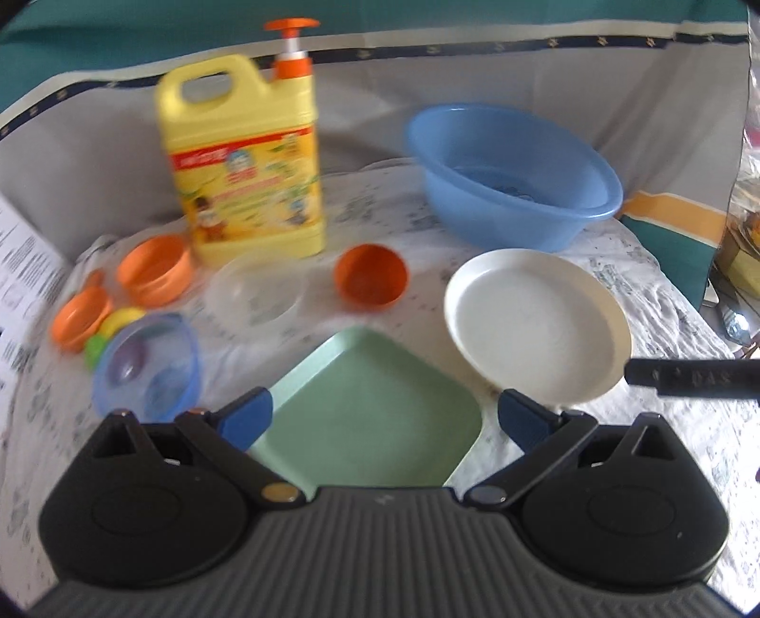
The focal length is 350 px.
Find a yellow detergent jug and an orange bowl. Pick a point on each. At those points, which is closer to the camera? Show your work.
Yellow detergent jug: pixel (241, 149), depth ≈ 27.8 cm
Orange bowl: pixel (370, 273), depth ≈ 33.4 cm
Compare the depths: 27.8 < 33.4
Closer: yellow detergent jug
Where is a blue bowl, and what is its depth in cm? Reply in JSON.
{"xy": [508, 178], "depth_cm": 49.6}
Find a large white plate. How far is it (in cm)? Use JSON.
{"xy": [528, 318], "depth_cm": 32.0}
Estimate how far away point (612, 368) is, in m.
0.27
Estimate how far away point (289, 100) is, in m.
0.26
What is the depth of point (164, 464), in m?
0.06
